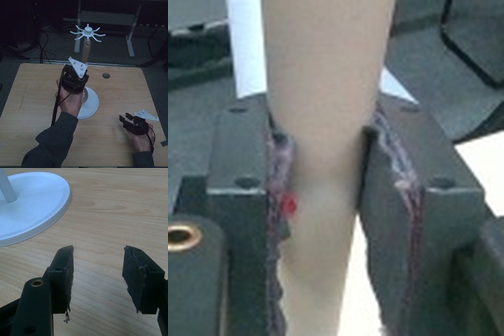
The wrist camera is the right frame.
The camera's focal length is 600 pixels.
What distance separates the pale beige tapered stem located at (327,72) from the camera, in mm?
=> 86 mm from the camera.
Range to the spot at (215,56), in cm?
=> It's about 191.1 cm away.
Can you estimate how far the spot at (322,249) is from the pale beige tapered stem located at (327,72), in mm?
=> About 43 mm.
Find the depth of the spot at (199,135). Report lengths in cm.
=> 157.5 cm, roughly.
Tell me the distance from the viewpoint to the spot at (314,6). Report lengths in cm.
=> Depth: 7.7 cm.
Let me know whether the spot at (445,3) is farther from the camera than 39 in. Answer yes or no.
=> Yes
